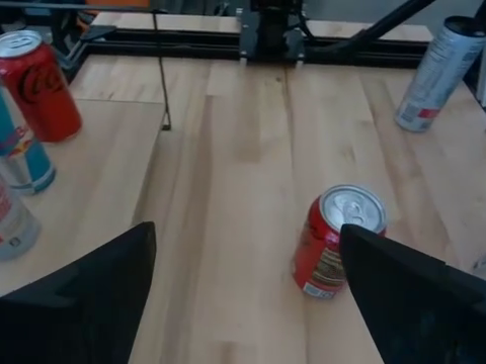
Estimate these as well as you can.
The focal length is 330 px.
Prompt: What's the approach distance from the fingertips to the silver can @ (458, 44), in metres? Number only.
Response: 0.344

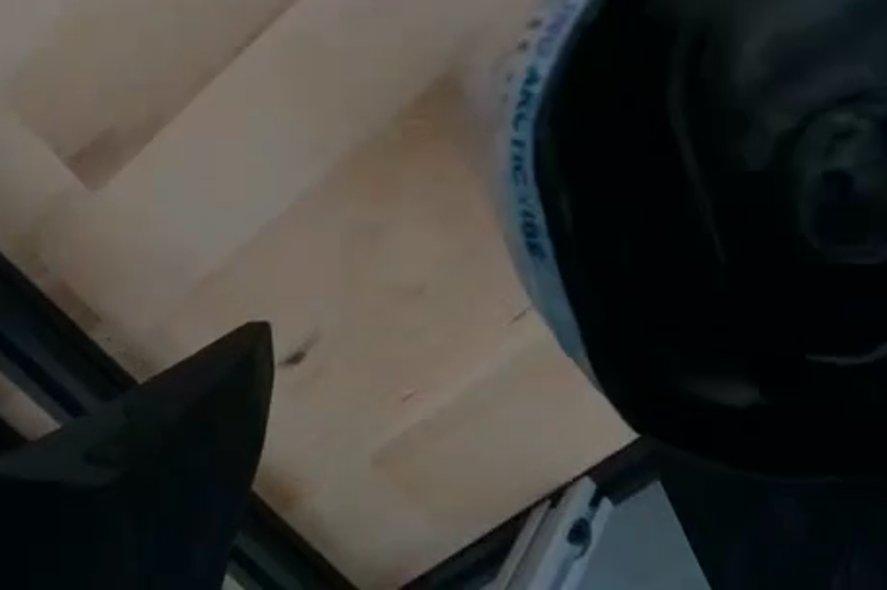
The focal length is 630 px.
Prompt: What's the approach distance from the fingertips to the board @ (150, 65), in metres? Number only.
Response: 0.117

